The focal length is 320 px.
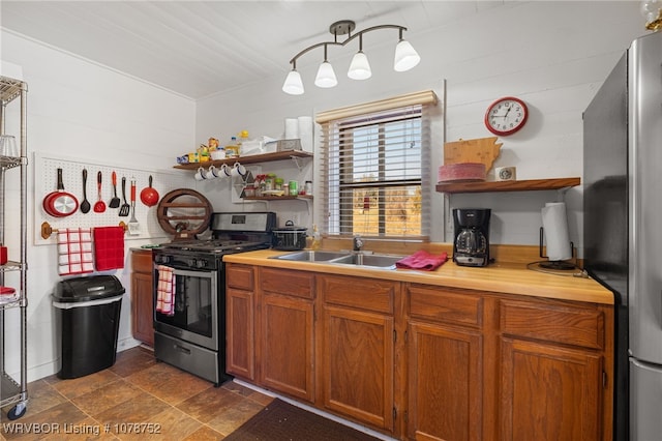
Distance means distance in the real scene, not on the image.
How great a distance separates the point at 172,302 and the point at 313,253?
1123 mm

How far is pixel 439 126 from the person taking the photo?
219 cm

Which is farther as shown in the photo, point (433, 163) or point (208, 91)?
point (208, 91)

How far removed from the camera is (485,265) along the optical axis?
5.82 feet

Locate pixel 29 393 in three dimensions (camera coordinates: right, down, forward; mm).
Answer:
(-2002, 1150, 2146)

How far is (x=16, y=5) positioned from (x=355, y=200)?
2.46 meters

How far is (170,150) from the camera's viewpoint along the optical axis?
329cm

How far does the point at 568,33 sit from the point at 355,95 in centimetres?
135

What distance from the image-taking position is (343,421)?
1856mm

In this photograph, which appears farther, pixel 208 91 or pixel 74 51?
pixel 208 91

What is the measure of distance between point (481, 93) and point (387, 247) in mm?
1179

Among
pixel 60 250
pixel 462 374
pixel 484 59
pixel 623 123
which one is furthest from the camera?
pixel 60 250

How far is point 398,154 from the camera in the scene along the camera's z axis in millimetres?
2346

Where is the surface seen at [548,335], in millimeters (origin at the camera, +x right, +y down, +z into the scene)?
(874, 463, 1298)

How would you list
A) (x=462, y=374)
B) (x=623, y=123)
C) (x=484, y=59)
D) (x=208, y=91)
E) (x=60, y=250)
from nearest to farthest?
(x=623, y=123), (x=462, y=374), (x=484, y=59), (x=60, y=250), (x=208, y=91)

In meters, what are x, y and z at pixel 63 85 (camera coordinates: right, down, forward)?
(-2.06, -1.04, 2.49)

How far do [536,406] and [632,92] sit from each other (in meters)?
1.23

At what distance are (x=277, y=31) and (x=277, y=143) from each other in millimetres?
799

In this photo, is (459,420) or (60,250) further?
(60,250)

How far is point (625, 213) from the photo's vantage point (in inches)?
44.5

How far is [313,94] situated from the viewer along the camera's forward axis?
107 inches

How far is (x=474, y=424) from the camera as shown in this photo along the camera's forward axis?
4.75 ft

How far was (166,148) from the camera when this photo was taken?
128 inches
